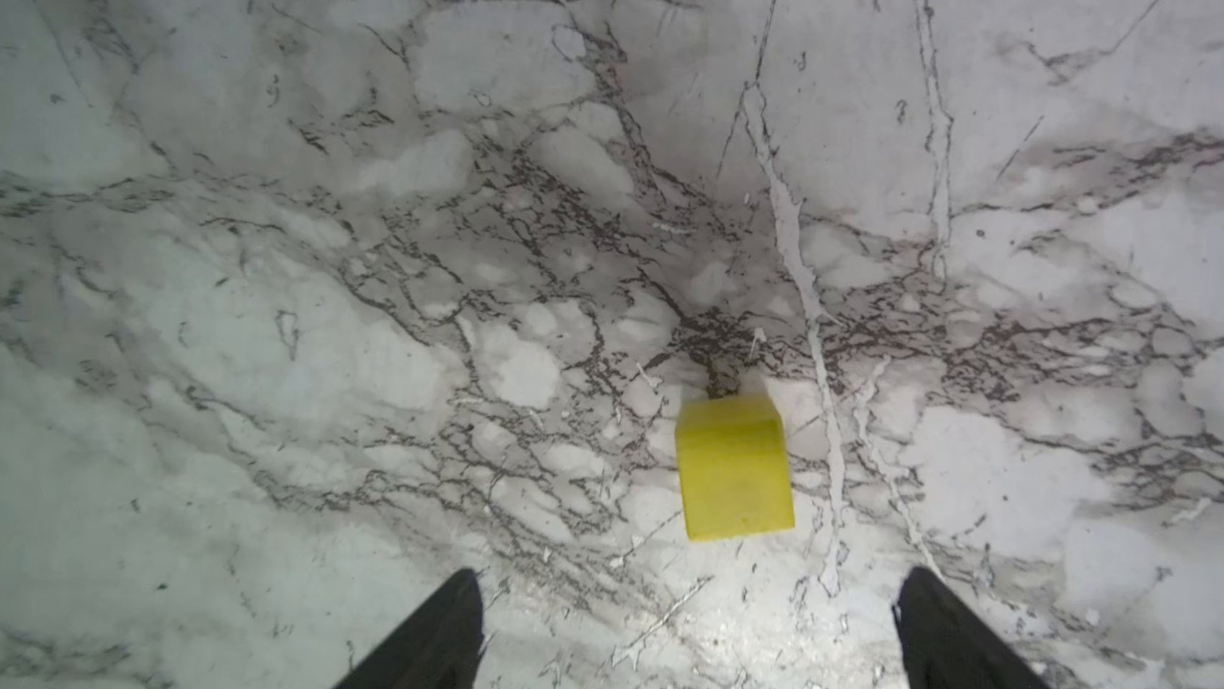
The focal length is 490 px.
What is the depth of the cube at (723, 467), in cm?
13.2
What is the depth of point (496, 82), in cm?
15.8
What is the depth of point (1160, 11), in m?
0.147
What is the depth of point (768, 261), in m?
0.158
